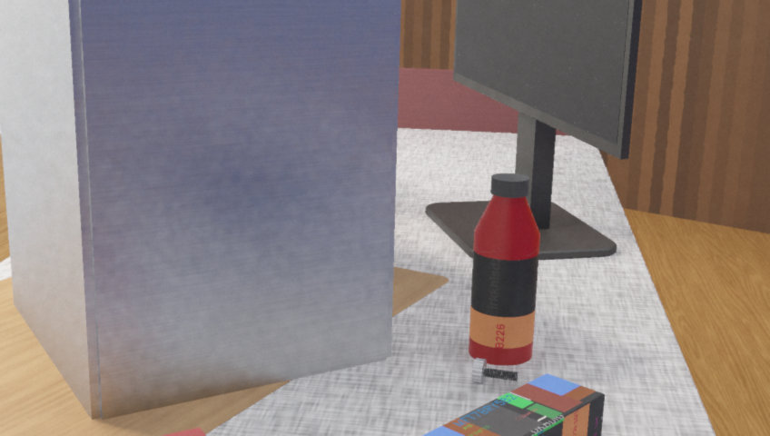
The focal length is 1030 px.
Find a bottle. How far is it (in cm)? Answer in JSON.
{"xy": [505, 275], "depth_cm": 80.4}
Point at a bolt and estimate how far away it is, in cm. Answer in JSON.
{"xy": [489, 372], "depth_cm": 78.3}
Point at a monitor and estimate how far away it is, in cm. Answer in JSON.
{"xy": [554, 86], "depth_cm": 106.0}
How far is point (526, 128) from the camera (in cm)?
117.0
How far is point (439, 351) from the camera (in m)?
0.85
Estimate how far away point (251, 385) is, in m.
0.77
